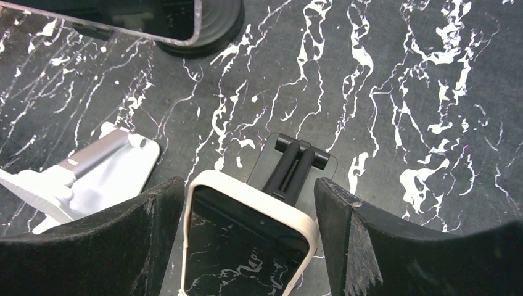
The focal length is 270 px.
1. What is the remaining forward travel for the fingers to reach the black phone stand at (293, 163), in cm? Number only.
5.5
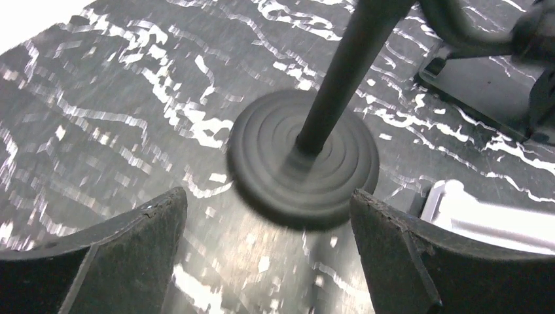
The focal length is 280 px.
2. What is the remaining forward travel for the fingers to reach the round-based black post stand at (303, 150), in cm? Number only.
4.7
